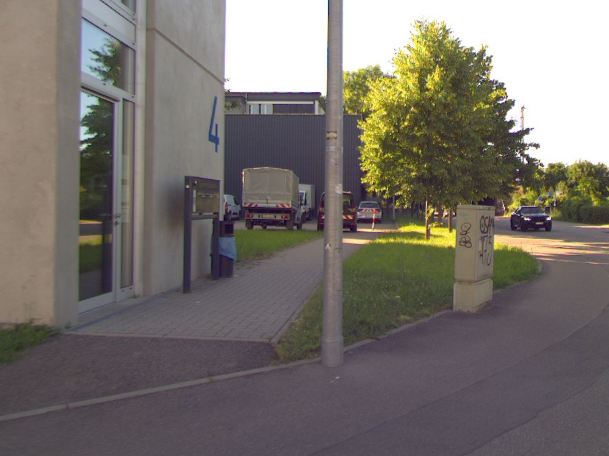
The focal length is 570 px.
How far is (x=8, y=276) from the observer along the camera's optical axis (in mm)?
5790

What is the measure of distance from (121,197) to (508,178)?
17819mm

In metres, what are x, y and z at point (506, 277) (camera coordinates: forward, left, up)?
(10.02, -3.67, -0.87)

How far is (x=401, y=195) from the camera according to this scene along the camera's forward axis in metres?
18.7

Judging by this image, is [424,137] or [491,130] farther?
[491,130]

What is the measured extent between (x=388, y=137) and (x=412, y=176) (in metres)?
1.71

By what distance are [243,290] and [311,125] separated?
119 ft

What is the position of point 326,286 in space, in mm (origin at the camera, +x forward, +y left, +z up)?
(8269, -330, -808)

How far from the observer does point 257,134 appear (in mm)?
44263

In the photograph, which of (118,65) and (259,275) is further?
(259,275)

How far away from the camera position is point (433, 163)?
17.8 m

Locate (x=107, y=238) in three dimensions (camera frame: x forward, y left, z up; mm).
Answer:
(7273, 2340, -116)

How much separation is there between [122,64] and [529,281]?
7.51 m

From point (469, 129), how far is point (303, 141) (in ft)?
89.0

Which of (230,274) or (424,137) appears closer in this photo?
(230,274)

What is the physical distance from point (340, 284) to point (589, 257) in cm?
940

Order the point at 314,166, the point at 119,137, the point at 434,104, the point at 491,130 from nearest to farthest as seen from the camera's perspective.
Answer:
the point at 119,137 < the point at 434,104 < the point at 491,130 < the point at 314,166

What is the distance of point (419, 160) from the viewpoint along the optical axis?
1854cm

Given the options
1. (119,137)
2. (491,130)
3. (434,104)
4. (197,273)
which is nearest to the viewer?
(119,137)

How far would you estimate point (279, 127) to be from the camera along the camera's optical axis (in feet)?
144

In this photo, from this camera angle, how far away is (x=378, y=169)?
61.2ft

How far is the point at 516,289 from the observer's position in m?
9.15

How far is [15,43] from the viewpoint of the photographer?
571 cm
